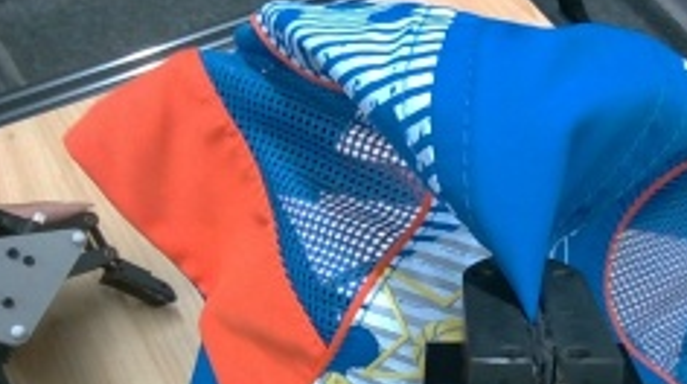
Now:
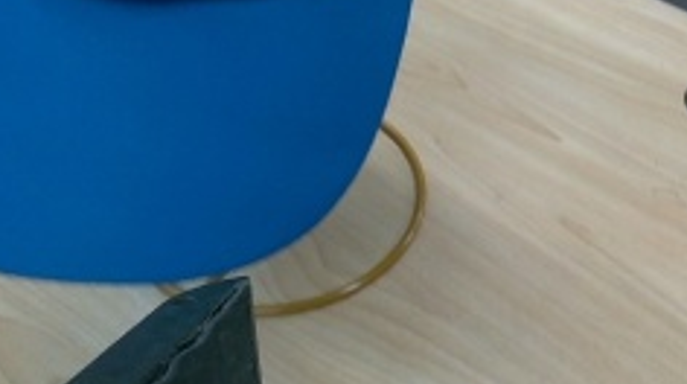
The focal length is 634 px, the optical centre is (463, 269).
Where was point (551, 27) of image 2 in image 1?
out of view
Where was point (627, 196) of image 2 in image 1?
out of view
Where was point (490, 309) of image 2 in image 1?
out of view
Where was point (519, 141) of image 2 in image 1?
out of view
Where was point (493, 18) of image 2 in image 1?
hidden
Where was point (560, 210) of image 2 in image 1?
out of view
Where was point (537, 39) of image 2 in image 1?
out of view
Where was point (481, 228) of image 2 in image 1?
out of view
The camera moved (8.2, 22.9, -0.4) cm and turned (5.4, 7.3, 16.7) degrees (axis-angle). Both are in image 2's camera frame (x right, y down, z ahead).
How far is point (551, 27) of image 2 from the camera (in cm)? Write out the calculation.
Same point in image 1: out of view, so can't triangulate
Estimated depth: about 45.3 cm
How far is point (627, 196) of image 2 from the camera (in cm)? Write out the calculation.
Same point in image 1: out of view, so can't triangulate
Estimated depth: about 36.0 cm
